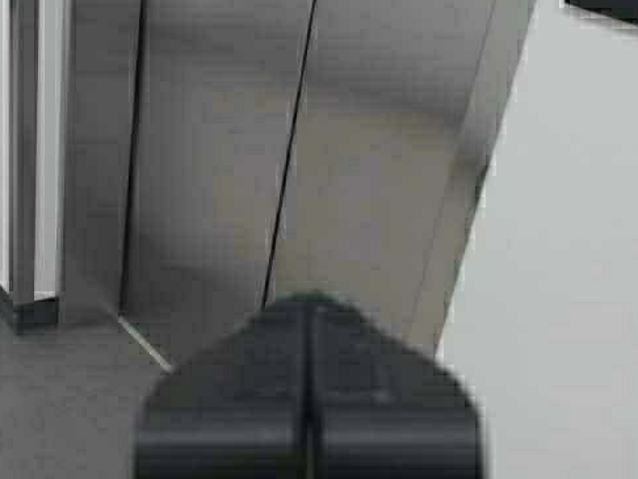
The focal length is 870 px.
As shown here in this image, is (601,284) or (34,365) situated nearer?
(601,284)

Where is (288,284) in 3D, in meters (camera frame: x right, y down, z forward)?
(-0.059, 0.085, 1.666)

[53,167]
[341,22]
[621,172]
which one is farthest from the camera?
[53,167]

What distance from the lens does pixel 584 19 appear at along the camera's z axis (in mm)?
841

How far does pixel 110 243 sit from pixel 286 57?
2.496ft

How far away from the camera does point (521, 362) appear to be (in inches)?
37.63

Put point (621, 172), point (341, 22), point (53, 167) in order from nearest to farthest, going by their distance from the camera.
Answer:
point (621, 172)
point (341, 22)
point (53, 167)

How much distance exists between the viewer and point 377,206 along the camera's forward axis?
4.784 feet

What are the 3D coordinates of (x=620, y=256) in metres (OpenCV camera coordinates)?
(0.290, 0.017, 0.848)

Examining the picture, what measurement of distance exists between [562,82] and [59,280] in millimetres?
1490

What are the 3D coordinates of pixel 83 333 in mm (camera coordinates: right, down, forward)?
(-574, 231, 2133)

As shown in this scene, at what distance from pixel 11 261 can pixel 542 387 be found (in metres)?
1.436

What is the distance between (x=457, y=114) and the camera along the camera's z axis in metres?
1.274

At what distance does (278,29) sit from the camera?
1581mm

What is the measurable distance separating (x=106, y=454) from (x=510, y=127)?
119.8 cm

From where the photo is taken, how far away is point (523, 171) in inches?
36.11

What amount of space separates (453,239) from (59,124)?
118.7 cm

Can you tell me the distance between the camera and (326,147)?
153.4 cm

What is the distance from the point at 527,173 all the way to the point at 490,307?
0.523 feet

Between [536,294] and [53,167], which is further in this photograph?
[53,167]

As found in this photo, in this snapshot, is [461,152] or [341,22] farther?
[341,22]

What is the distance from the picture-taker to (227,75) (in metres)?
1.717

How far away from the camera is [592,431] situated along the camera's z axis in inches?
35.48
